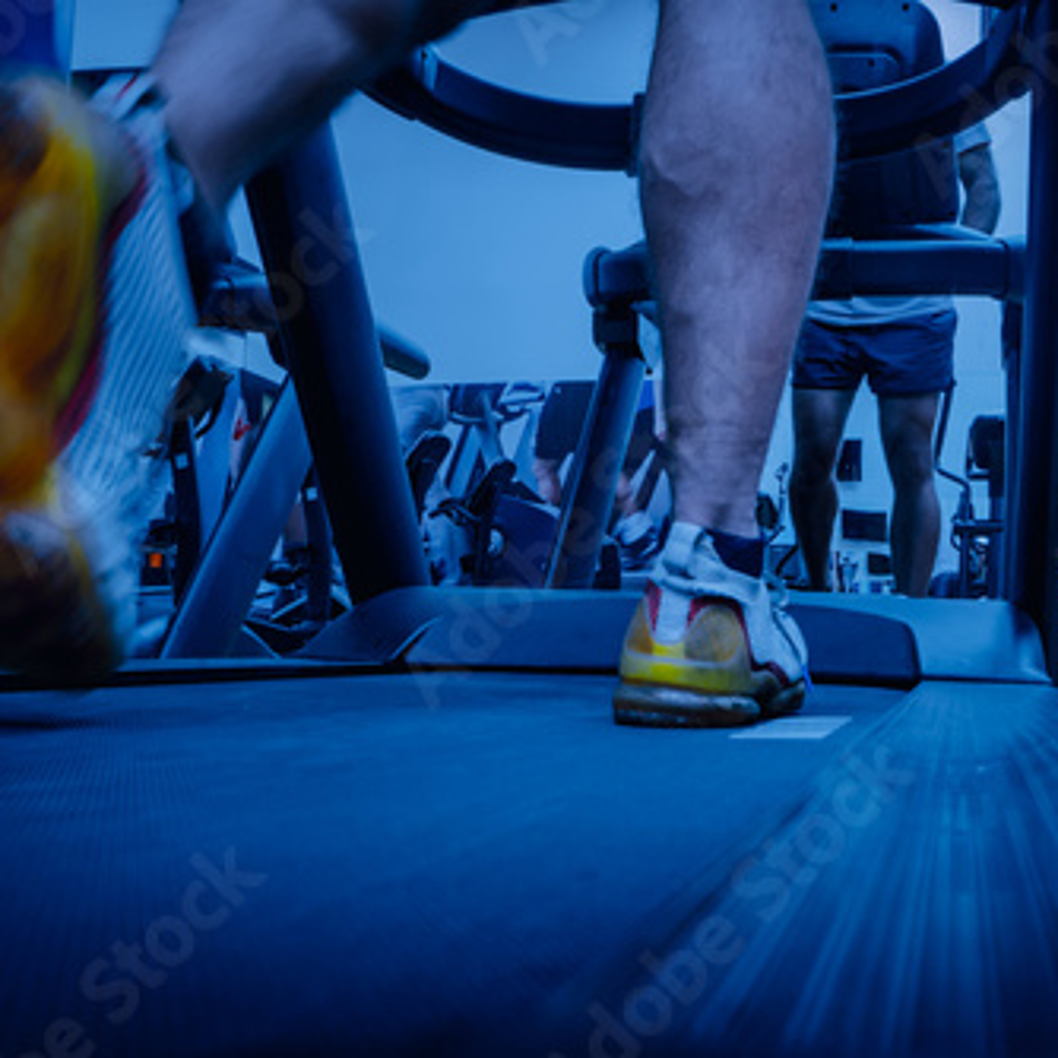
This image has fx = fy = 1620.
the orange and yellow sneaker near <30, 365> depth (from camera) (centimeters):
76.8
